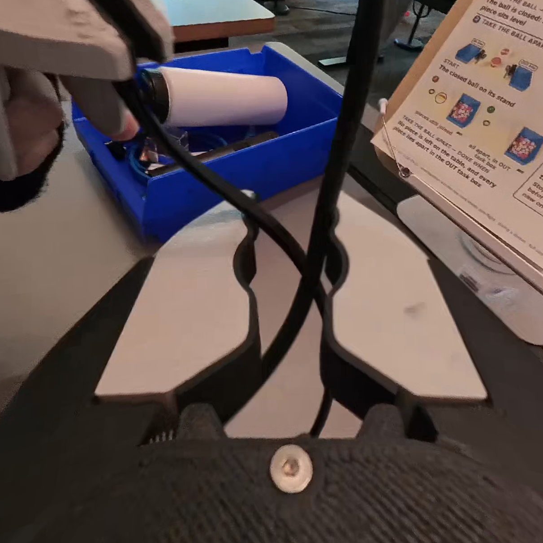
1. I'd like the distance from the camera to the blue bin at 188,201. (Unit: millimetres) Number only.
367
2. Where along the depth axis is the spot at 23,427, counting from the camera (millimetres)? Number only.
65
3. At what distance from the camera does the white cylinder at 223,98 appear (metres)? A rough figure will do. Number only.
0.45
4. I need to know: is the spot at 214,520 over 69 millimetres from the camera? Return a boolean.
false
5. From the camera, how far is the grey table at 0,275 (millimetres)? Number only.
363
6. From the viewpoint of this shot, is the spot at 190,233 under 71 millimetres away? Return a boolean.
false
